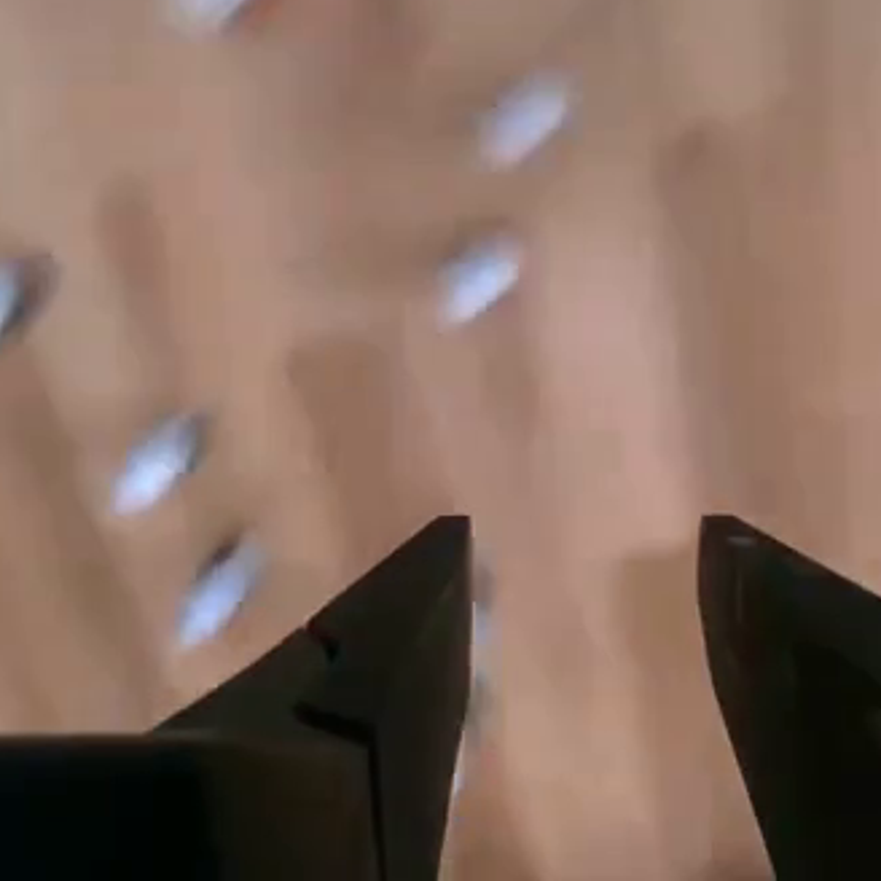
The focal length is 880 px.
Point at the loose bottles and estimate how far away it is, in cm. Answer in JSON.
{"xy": [476, 277], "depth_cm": 28.8}
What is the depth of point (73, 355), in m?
0.303
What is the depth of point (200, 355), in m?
0.302
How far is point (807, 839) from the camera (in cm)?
7.7
